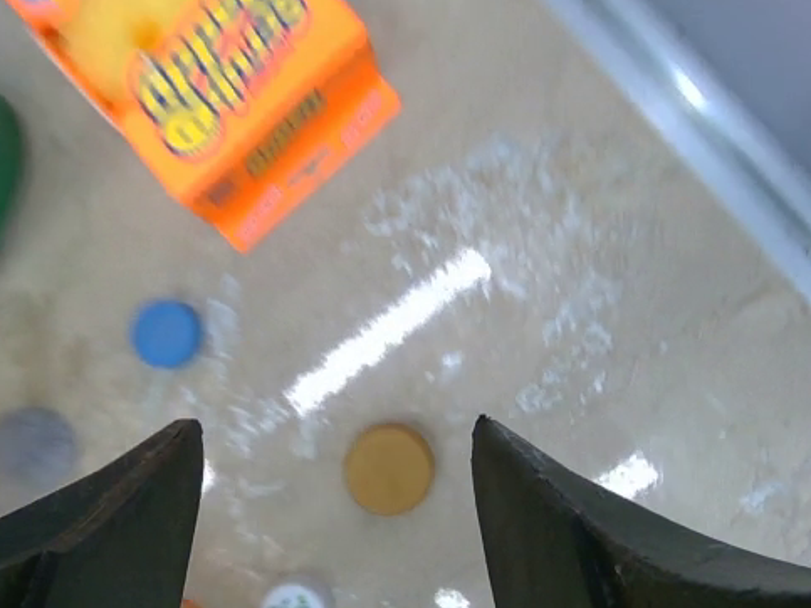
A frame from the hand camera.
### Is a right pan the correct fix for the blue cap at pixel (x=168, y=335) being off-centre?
no

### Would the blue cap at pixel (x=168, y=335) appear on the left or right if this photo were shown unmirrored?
left

